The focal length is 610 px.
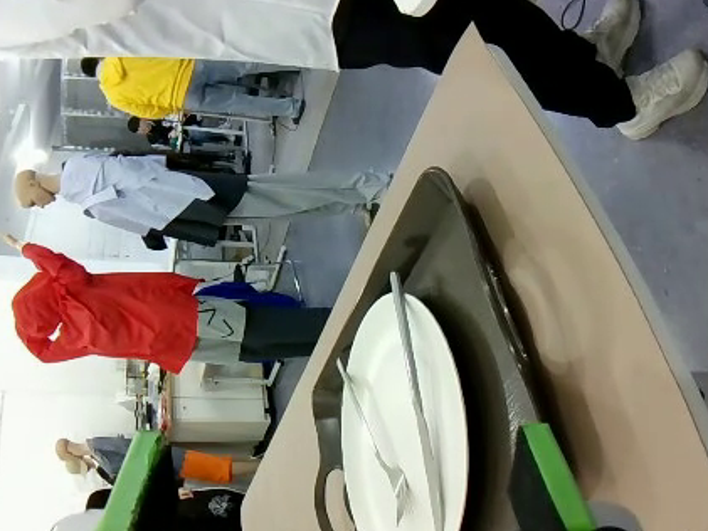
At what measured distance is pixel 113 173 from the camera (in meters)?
2.540

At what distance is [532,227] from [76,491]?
562.2cm

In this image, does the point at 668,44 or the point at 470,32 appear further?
the point at 668,44

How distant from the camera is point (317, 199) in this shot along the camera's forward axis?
2.664 meters

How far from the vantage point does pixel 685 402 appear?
0.858 ft

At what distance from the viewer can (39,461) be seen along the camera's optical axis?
16.035 feet

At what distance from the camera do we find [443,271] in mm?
487

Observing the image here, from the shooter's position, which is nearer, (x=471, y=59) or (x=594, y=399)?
(x=594, y=399)

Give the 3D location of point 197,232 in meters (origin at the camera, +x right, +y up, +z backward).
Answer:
(-0.676, 0.144, -2.574)

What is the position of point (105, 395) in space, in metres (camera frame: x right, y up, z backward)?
(-2.482, -1.287, -5.624)

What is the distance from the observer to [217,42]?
0.908 m

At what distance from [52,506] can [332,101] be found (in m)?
4.193

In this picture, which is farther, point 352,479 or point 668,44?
point 668,44

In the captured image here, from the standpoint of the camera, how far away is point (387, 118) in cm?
279.2

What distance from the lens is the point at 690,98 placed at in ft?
3.758

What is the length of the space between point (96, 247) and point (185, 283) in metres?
2.526

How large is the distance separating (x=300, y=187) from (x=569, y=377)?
2.357 m
